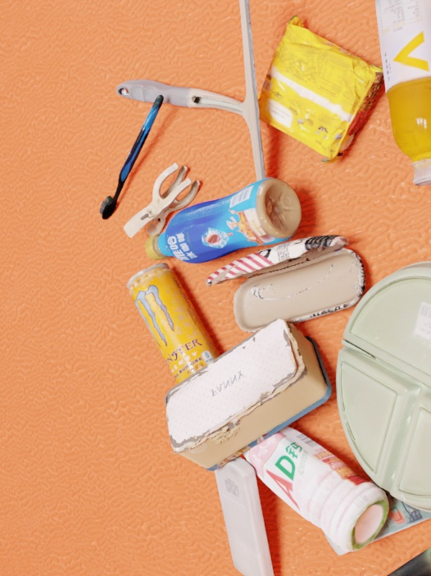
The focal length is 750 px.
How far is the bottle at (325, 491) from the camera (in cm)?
77.1
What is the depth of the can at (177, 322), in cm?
85.7
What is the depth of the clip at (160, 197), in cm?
87.2
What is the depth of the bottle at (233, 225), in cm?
81.1
